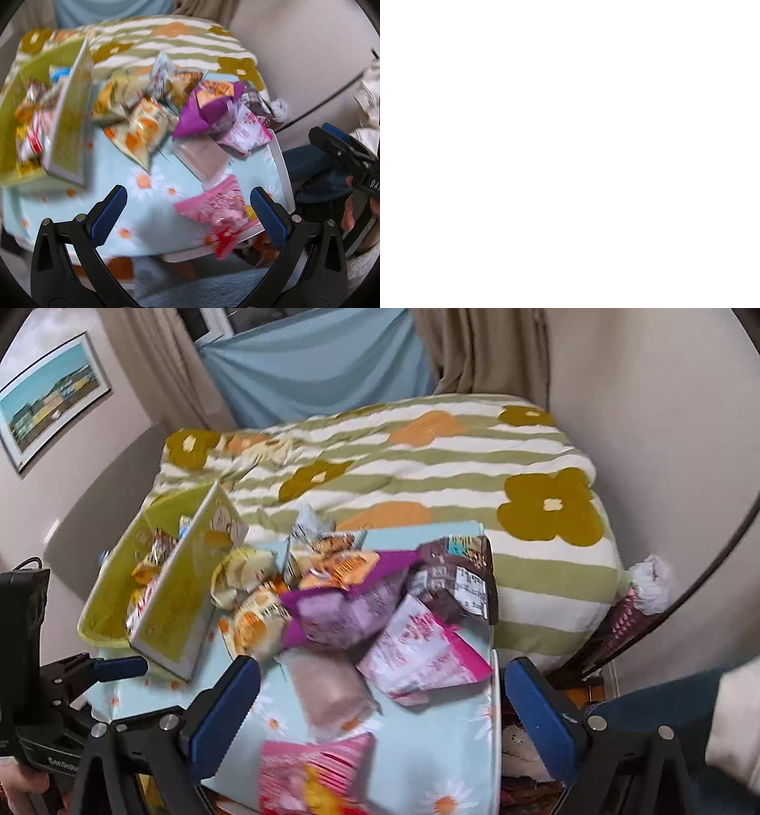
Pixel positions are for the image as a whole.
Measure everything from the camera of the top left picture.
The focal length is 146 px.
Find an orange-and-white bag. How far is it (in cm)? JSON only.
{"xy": [140, 128], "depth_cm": 22.1}
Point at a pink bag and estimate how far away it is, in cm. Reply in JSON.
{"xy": [218, 208], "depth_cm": 20.9}
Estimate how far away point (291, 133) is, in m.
0.76
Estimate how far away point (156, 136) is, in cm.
23.6
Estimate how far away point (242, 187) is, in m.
0.25
